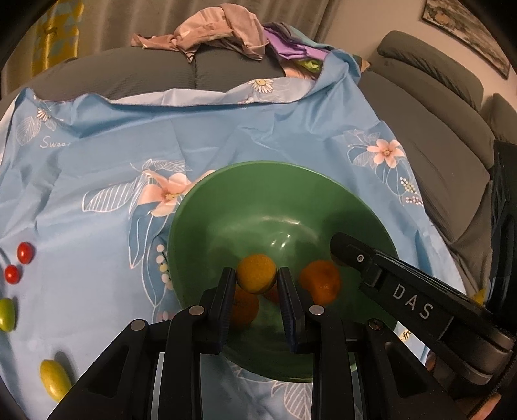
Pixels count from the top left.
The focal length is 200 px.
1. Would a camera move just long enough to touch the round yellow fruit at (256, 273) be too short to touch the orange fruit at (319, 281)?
yes
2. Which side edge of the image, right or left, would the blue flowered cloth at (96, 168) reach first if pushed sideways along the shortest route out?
left
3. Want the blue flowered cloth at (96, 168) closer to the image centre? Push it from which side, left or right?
left
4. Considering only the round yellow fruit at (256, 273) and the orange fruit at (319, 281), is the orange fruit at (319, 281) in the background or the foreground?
the background
